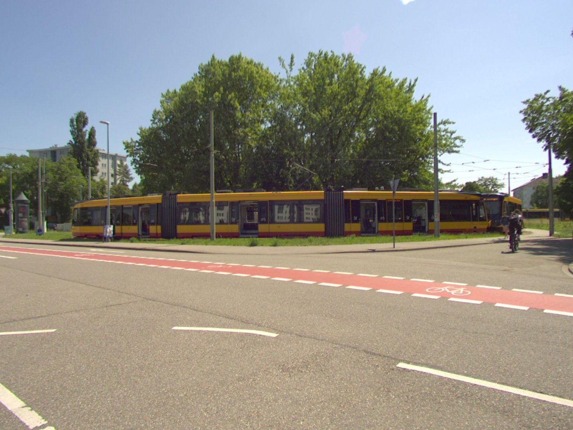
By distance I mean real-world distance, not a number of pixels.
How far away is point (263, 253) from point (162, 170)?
35.4m

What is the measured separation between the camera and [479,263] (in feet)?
42.6

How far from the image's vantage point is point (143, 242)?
89.2 feet

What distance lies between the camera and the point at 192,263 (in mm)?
14208

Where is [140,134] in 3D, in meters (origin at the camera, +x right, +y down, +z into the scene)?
(-16.80, -9.04, 45.40)

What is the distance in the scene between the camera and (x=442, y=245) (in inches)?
840

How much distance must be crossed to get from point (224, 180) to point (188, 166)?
6.59m

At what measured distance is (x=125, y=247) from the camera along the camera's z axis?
24417mm

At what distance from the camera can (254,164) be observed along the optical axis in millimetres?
39863

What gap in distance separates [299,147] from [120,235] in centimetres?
2262

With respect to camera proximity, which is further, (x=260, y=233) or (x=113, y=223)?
(x=113, y=223)

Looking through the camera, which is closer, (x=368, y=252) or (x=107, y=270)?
(x=107, y=270)

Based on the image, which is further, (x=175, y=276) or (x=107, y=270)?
(x=107, y=270)

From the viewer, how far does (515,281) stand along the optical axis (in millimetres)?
9420

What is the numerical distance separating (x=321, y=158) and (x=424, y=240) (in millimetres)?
25309

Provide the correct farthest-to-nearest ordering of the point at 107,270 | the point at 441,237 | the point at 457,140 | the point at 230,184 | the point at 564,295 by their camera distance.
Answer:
the point at 230,184
the point at 457,140
the point at 441,237
the point at 107,270
the point at 564,295

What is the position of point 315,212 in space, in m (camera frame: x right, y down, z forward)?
(2.06, -0.21, 29.27)

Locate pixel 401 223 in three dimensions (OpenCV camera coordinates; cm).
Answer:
(797, 58, 2822)

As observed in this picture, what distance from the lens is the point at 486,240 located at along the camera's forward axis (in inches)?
1049

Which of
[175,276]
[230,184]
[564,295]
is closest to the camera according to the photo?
[564,295]

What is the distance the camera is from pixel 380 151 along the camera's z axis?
3914cm

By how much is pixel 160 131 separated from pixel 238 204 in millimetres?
19334

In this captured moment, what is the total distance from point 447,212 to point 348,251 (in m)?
17.5
